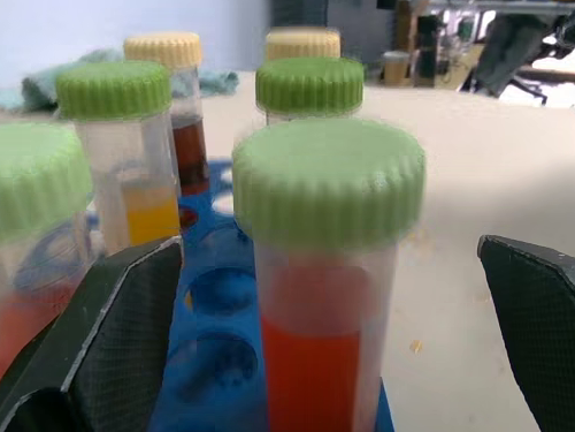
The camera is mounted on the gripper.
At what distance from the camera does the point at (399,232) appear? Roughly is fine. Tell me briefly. From the lens, the point at (399,232) is about 3 inches away.
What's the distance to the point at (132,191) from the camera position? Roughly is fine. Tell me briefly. The point at (132,191) has a depth from the camera of 7 inches.
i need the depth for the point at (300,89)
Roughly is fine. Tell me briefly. In this image, the depth of the point at (300,89) is roughly 6 inches.
